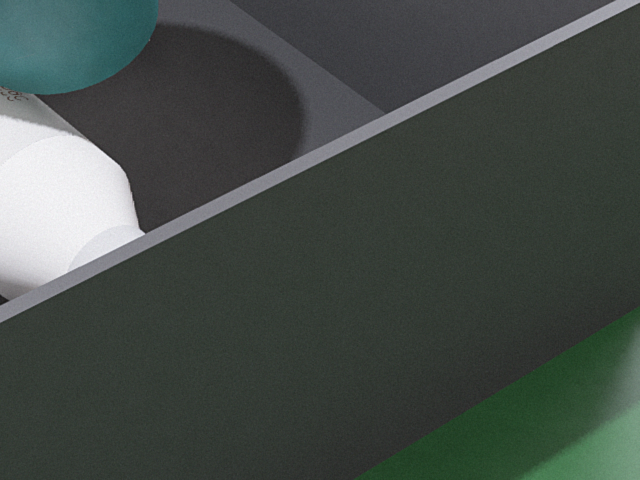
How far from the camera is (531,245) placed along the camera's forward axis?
0.592 metres

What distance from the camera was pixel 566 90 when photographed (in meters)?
0.562

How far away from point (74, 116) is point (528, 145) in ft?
0.650

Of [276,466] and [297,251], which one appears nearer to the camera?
[297,251]

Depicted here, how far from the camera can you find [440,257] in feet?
1.852

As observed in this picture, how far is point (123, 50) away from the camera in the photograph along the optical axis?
2.066ft

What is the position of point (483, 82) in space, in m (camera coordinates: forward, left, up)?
(0.535, -0.040, 0.039)

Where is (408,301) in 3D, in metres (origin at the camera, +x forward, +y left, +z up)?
(0.565, -0.023, -0.016)

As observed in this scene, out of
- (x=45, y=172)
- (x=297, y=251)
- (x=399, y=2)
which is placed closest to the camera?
(x=297, y=251)

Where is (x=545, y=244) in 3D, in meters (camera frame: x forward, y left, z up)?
(0.597, -0.062, -0.001)

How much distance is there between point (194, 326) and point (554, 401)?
0.151 metres

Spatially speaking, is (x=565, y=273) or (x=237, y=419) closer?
(x=237, y=419)

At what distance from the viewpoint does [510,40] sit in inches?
25.60

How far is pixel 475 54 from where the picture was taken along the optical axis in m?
0.666

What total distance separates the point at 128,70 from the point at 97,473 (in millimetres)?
243

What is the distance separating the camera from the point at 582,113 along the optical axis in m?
0.574

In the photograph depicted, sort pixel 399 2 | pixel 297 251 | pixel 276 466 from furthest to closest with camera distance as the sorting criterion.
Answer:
1. pixel 399 2
2. pixel 276 466
3. pixel 297 251

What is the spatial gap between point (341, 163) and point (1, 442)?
0.339ft

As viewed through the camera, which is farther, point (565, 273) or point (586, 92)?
point (565, 273)

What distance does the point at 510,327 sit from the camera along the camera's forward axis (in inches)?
23.95

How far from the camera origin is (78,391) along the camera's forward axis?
1.614ft

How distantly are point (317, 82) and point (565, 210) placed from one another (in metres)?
0.157
